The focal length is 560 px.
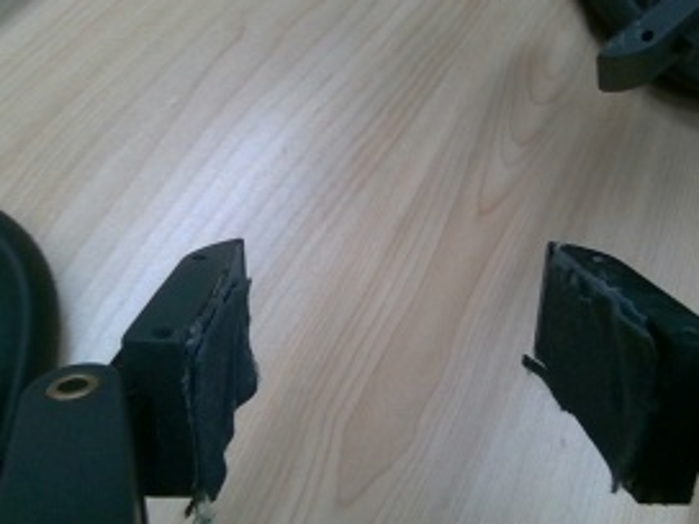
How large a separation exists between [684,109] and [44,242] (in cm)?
31.3

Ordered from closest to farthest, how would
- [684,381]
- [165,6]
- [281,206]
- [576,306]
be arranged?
[684,381], [576,306], [281,206], [165,6]

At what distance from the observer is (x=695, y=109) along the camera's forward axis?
304 millimetres

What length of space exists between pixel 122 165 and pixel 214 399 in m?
0.143

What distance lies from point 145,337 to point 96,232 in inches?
5.14

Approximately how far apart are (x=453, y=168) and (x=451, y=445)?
115 millimetres

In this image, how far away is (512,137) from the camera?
25.8 cm

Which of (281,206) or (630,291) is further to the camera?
(281,206)

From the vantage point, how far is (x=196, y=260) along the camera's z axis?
0.097 m

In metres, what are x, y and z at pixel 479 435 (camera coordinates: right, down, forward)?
(0.045, 0.061, 0.194)

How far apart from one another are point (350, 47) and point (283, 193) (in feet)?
0.281

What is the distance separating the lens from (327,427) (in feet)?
0.593

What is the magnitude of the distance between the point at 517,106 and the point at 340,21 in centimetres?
9.2

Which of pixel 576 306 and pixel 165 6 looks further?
pixel 165 6

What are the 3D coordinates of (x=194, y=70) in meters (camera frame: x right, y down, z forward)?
(-0.063, -0.077, 0.225)

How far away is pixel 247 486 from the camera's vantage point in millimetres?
167

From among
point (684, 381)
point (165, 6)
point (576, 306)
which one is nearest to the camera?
point (684, 381)

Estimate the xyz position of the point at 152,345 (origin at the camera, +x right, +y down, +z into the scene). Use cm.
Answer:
(-2.5, 1.1, 7.1)

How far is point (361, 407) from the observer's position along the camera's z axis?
18.7 centimetres

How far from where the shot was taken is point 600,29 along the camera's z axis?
0.310 metres

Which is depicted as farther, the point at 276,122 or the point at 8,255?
the point at 276,122

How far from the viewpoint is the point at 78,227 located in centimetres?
18.6

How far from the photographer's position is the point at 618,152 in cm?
27.3
